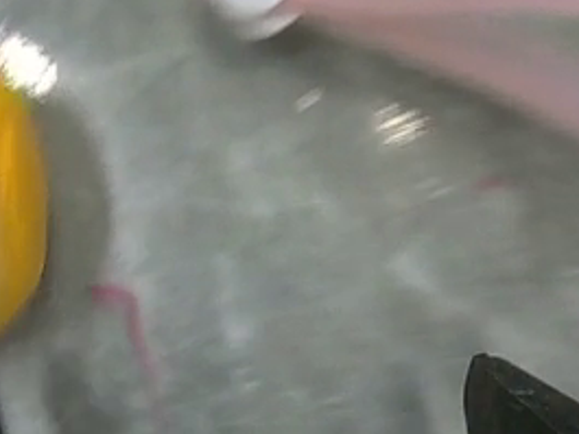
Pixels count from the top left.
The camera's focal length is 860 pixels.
depth from camera for the table located at 363,404
Use cm. No need to be exact. Leave out the unit.
Answer:
18
What is the distance between the camera and the point at 38,116 in cm? No need to be exact. Leave out the unit.
Answer:
18
Which has the larger depth value, the point at 523,389 or the point at 558,173?
Answer:
point at 558,173
Checking: how far is the point at 77,193 from my camera right now in cm? No need to be exact. Leave out the unit.
Answer:
18
What's the distance to the point at 114,432 from the camera position in cm? No need to be exact. Leave out the unit.
Answer:
18
